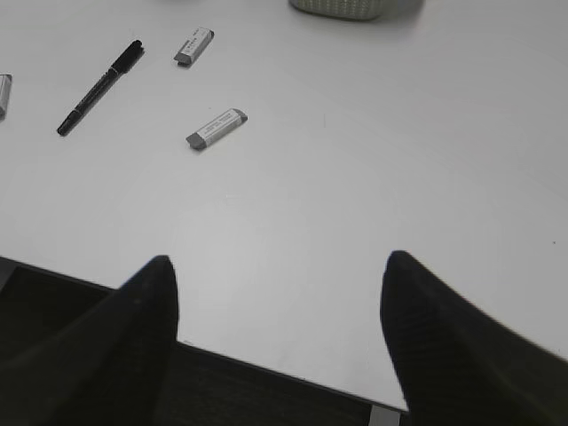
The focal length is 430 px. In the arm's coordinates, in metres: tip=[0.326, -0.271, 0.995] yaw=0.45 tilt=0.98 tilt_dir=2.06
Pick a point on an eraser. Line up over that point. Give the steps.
Eraser: pixel (229, 120)
Going straight down, the gripper lands at: (294, 396)
Error right in the image ≈ -0.055 m
Error up in the image ≈ 0.244 m
Image right, in the arm's axes = (cos(yaw), sin(yaw)) = (cos(0.45), sin(0.45)) = (0.900, 0.435)
Image up, in the arm's axes = (-sin(yaw), cos(yaw)) = (-0.435, 0.900)
Move = error right * image right + error up * image up = -0.055 * (0.900, 0.435) + 0.244 * (-0.435, 0.900) = (-0.156, 0.196) m
Target = tip + move = (0.326, -0.271) + (-0.156, 0.196) = (0.170, -0.075) m
Length of the move = sqrt((-0.156)^2 + 0.196^2) = 0.251 m
Lined up before moving (within 0.02 m)? 0.251 >= 0.02, so no
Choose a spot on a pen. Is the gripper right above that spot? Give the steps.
Pen: pixel (129, 57)
Going straight down, the gripper lands at: (294, 396)
Error right in the image ≈ -0.167 m
Error up in the image ≈ 0.339 m
Image right, in the arm's axes = (cos(yaw), sin(yaw)) = (cos(0.45), sin(0.45)) = (0.900, 0.435)
Image up, in the arm's axes = (-sin(yaw), cos(yaw)) = (-0.435, 0.900)
Move = error right * image right + error up * image up = -0.167 * (0.900, 0.435) + 0.339 * (-0.435, 0.900) = (-0.298, 0.232) m
Target = tip + move = (0.326, -0.271) + (-0.298, 0.232) = (0.028, -0.039) m
Length of the move = sqrt((-0.298)^2 + 0.232^2) = 0.378 m
Lined up (within 0.02 m)? 0.378 >= 0.02, so no
